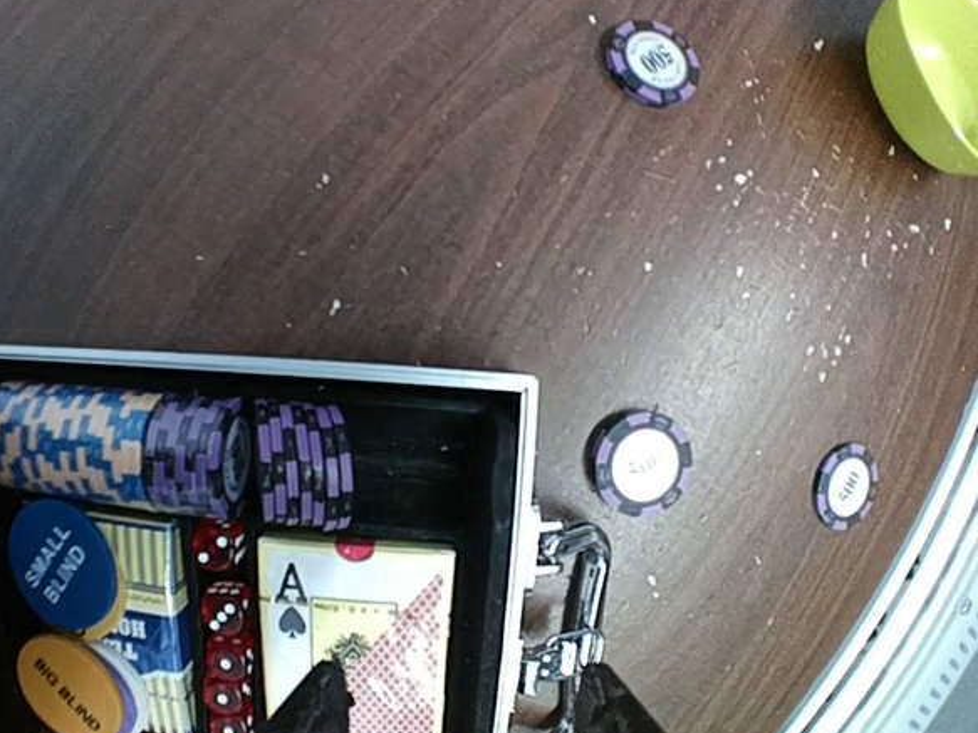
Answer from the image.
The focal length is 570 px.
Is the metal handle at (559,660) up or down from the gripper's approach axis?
down
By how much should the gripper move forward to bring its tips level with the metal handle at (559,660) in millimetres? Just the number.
70
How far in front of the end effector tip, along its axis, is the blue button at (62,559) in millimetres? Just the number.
58
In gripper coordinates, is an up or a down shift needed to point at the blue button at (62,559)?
down
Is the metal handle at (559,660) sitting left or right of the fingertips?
right
